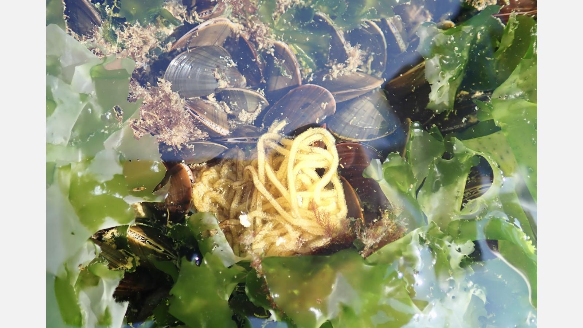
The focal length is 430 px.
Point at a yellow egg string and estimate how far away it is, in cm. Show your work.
Position in the image: (277, 194)
Opposite edges: (198, 209), (340, 181)
Size in pixels = sqrt((340 - 198)**2 + (209 - 181)**2) = 145 px
Actual size ~ 9.0 cm
Distance = focal length * actual size / size in pixels = 430 * 9.0 / 145 = 26.7 cm
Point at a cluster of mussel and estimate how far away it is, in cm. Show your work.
Position in the image: (286, 100)
Opposite edges: (172, 88), (409, 120)
Size in pixels = sqrt((409 - 172)**2 + (120 - 88)**2) = 239 px
Actual size ~ 15.0 cm
Distance = focal length * actual size / size in pixels = 430 * 15.0 / 239 = 27.0 cm
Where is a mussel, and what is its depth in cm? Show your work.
Position in the image: (203, 71)
Opposite edges: (164, 74), (237, 69)
Size in pixels = sqrt((237 - 164)**2 + (74 - 69)**2) = 73 px
Actual size ~ 4.6 cm
Distance = focal length * actual size / size in pixels = 430 * 4.6 / 73 = 27.1 cm
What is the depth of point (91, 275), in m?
0.277
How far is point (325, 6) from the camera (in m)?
0.267
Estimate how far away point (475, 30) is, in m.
0.264
